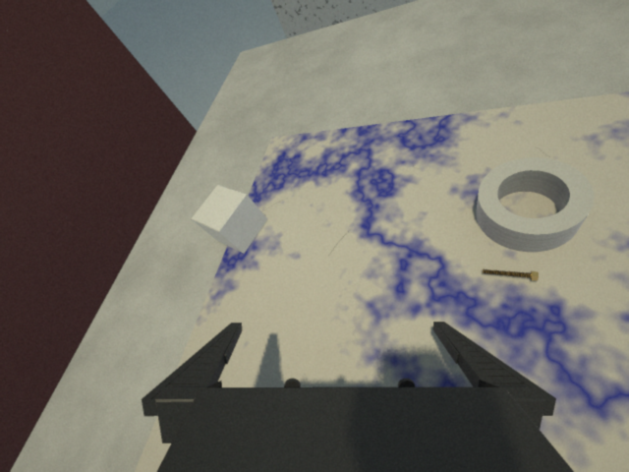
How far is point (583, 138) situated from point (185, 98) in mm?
2126

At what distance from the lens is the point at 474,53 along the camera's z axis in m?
0.267

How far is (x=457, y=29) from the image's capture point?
0.292m

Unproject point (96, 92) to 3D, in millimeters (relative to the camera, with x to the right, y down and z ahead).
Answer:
(-323, -212, 454)

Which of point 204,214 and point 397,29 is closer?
point 204,214

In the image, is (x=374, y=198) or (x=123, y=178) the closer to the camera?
(x=374, y=198)

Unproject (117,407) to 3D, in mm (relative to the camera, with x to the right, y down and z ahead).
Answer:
(-136, 119, 212)

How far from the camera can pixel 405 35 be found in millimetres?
318

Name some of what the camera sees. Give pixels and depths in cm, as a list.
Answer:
- bolt (531, 275): 15.8 cm
- block (230, 217): 21.8 cm

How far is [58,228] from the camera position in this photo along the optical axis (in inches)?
16.18

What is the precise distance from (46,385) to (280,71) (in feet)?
1.653

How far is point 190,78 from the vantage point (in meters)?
2.046

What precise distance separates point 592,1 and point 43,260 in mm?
635

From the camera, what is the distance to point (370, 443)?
0.224 ft

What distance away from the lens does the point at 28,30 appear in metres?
0.381

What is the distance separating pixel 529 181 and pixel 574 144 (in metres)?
0.046

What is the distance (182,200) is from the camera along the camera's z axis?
31.0 cm

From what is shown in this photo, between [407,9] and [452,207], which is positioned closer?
[452,207]
